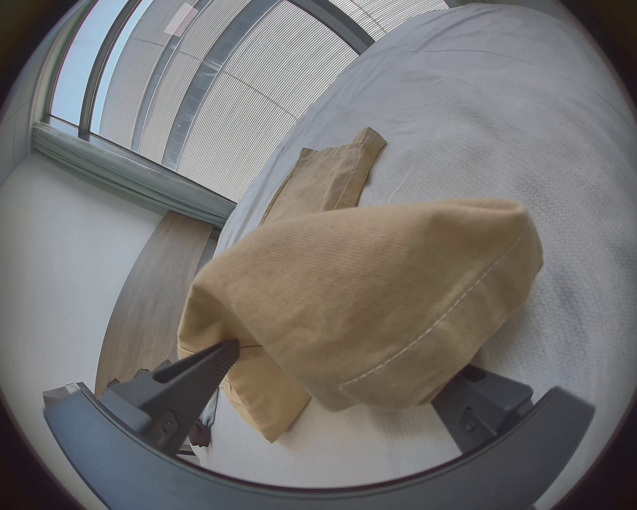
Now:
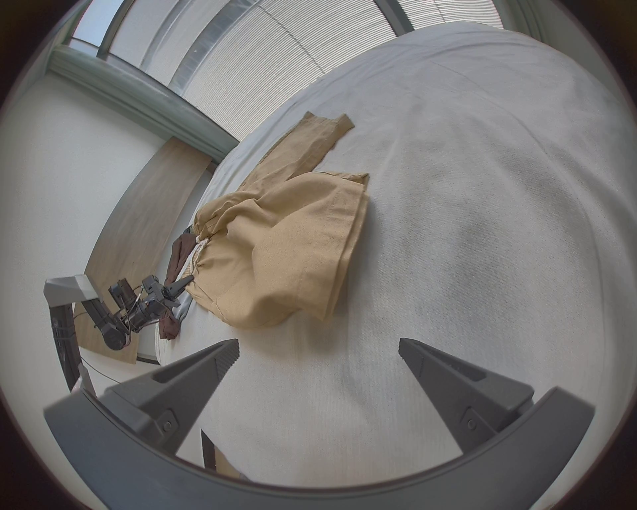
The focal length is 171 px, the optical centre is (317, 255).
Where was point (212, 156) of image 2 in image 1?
[213, 224]
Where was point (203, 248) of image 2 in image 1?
hidden
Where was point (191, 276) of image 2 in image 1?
hidden
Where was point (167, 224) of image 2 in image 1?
[178, 303]
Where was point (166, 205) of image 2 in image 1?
[174, 282]
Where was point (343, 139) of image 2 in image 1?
[381, 165]
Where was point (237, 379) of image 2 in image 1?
out of view
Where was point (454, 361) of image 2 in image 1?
on the gripper
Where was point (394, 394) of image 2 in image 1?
out of view
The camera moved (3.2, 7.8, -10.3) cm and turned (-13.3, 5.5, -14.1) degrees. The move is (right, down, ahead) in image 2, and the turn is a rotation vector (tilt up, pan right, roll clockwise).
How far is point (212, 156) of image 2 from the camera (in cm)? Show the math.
Match in image 1: (213, 224)
Lens distortion: too large to triangulate
Depth ≈ 115.7 cm
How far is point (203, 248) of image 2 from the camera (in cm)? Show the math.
Match in image 1: hidden, so can't triangulate
Depth ≈ 38.2 cm
